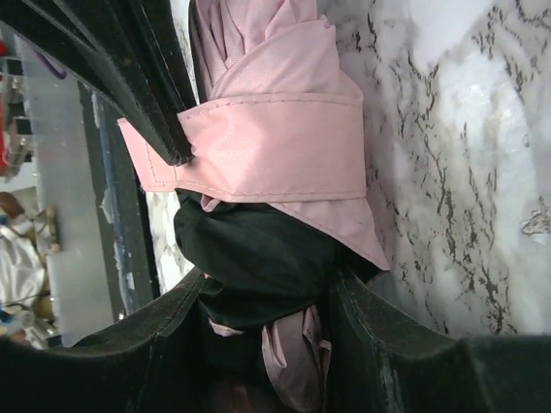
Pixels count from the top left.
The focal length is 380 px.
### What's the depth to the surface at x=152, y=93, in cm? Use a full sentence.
The surface at x=152, y=93 is at a depth of 10.7 centimeters.

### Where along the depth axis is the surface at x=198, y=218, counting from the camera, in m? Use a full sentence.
The camera is separated from the surface at x=198, y=218 by 0.110 meters.

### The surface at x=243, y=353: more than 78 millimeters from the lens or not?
yes

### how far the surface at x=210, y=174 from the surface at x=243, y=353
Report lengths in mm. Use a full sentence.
The segment joining the surface at x=210, y=174 and the surface at x=243, y=353 has a length of 51 millimeters.

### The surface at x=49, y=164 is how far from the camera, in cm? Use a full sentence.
The estimated depth of the surface at x=49, y=164 from the camera is 62.4 centimeters.

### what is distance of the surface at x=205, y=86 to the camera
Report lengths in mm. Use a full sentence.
Relative to the camera, the surface at x=205, y=86 sits at a depth of 114 millimeters.

